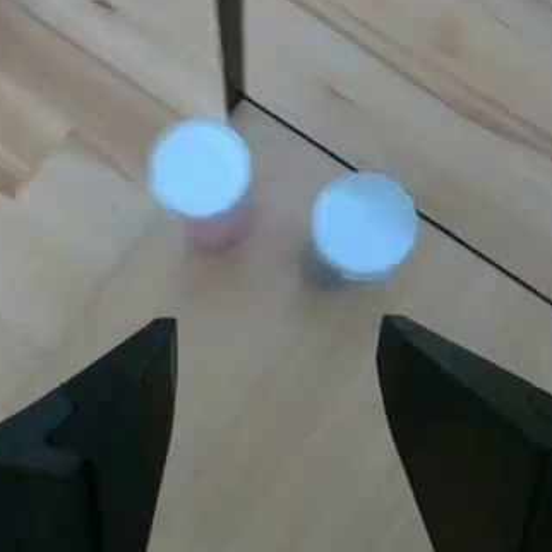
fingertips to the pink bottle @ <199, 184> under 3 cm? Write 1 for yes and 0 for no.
0
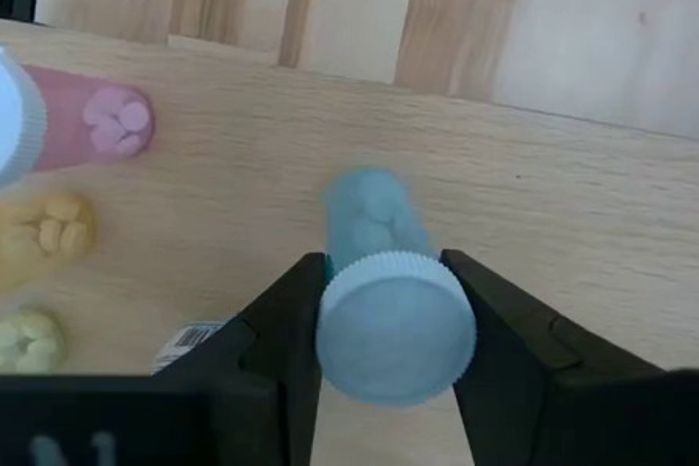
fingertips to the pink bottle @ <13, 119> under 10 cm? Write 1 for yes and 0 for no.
1
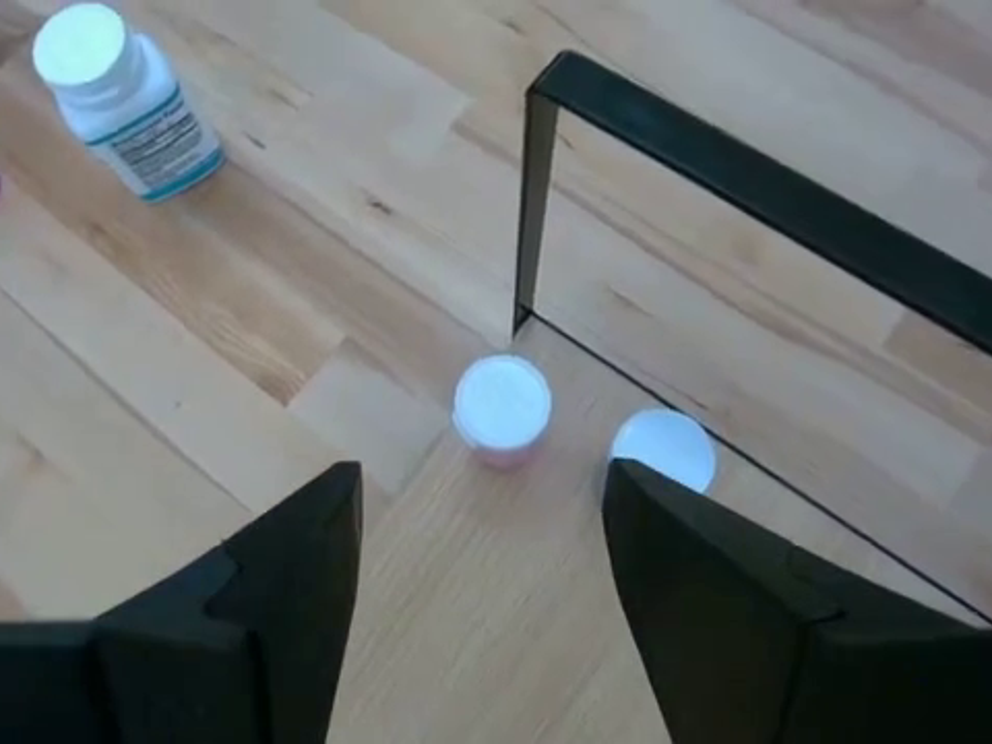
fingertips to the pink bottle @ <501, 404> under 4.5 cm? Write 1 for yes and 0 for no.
0
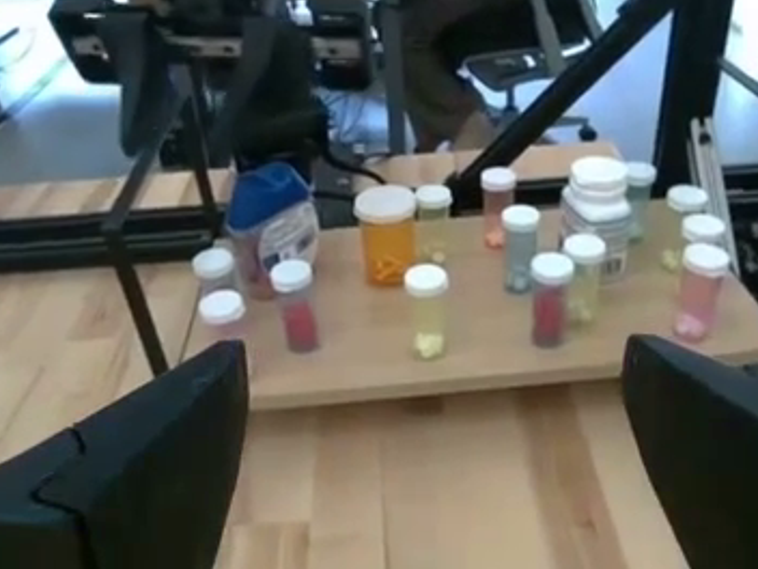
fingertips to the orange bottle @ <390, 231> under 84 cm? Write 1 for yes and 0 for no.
1
